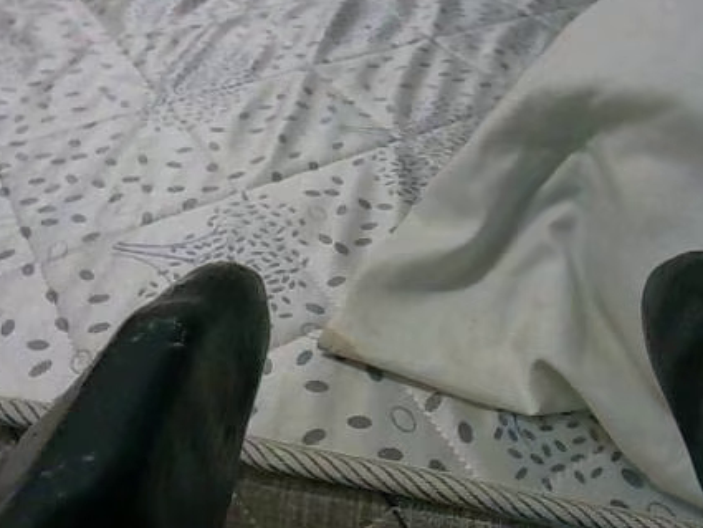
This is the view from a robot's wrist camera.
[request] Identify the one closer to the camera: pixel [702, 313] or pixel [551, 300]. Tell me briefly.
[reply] Pixel [702, 313].
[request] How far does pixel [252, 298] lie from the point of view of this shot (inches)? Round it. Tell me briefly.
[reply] 4 in or so.
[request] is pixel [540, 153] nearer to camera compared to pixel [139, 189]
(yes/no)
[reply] Yes
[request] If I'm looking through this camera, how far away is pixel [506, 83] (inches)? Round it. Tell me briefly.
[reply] Estimated at 17 in.
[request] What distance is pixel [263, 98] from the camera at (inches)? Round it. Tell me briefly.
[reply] It's about 17 in away.
